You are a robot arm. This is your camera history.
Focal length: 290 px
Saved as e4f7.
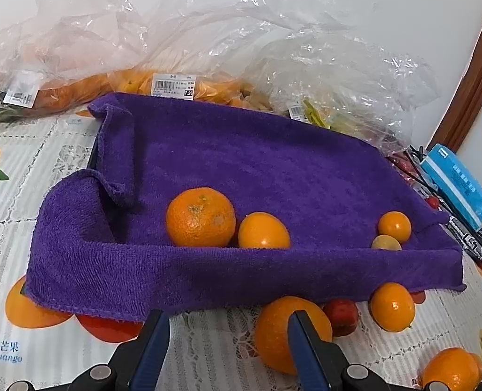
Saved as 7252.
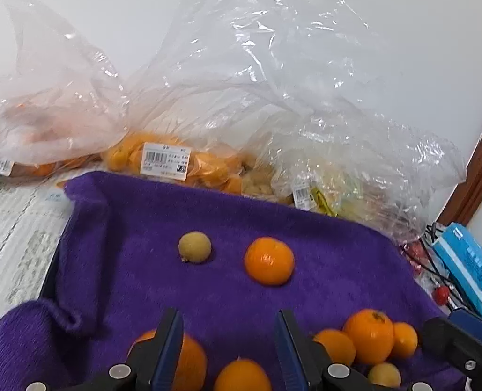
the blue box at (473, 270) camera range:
320mm
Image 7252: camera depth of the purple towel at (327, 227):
309mm
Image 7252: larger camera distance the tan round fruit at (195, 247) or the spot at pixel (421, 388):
the tan round fruit at (195, 247)
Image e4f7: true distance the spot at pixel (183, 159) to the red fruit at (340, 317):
184mm
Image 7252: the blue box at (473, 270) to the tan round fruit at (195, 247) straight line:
406mm
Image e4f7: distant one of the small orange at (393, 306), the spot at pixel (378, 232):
the spot at pixel (378, 232)
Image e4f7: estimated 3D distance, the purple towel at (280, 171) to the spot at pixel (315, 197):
44mm
